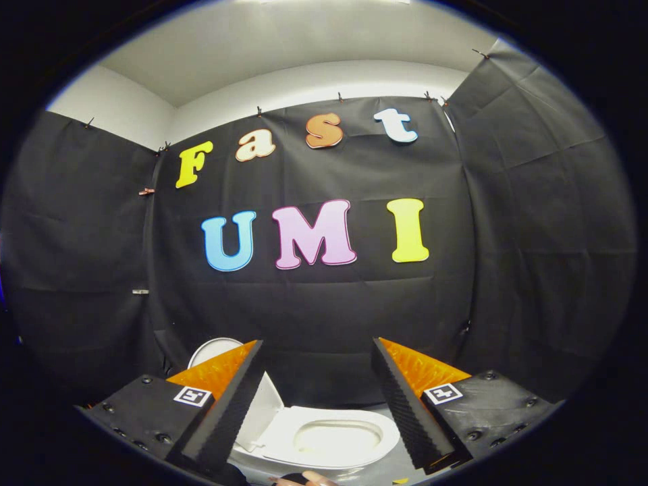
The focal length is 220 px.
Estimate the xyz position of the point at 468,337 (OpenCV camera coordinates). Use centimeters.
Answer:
(66.7, 48.7, 76.2)

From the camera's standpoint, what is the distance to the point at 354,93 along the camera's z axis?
106.9 cm

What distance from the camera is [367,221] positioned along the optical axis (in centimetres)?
89.7

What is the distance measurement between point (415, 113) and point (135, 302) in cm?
200.7

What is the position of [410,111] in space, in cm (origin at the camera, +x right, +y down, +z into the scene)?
(47.7, -84.0, 94.2)

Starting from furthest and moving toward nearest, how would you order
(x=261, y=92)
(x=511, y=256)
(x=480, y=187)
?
(x=261, y=92)
(x=480, y=187)
(x=511, y=256)

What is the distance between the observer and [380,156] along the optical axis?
0.94 meters

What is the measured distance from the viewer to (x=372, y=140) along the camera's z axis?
37.67 inches

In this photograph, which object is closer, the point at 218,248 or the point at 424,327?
the point at 424,327

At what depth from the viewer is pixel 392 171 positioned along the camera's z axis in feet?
3.00

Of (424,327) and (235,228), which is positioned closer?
(424,327)

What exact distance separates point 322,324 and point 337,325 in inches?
2.34

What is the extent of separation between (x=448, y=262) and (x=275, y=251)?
2.433ft

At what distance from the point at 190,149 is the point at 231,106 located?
512mm

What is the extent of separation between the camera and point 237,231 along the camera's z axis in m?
1.00

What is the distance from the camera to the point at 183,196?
1121 millimetres

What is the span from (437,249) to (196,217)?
1202mm

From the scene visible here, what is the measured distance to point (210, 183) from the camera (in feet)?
3.59

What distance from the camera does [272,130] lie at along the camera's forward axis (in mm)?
1091

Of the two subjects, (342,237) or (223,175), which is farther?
(223,175)

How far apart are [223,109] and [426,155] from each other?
150.0cm

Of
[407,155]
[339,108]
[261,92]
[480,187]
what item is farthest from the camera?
[261,92]

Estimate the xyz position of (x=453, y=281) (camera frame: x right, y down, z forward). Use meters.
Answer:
(0.548, 0.178, 0.806)
